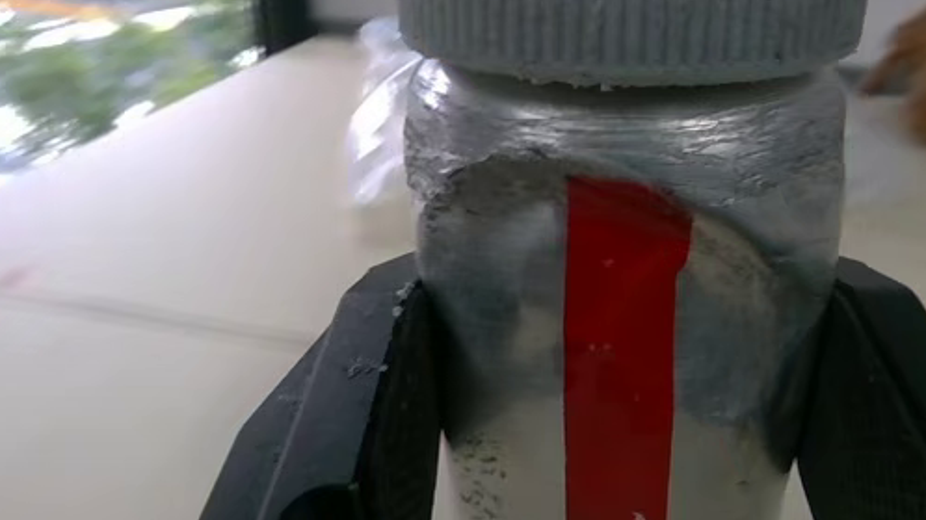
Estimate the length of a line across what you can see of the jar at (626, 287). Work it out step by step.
Real size ≈ 4.1 cm
Opposite edges: (426, 287), (830, 287)
Size in the image = 830 - 426 = 404 px
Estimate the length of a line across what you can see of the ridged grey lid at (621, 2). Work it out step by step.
Real size ≈ 4.3 cm
Opposite edges: (398, 2), (867, 2)
Size in the image = 867 - 398 = 469 px
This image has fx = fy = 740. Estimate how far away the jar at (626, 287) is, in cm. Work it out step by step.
Distance from the camera = focal length × real size / size in the image = 740 × 4.1 / 404 = 7.5 cm
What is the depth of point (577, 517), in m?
0.079
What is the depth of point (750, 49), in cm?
6.1
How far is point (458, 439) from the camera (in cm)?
8.4
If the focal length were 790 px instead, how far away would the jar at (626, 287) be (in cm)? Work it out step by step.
Distance from the camera = focal length × real size / size in the image = 790 × 4.1 / 404 = 8.0 cm
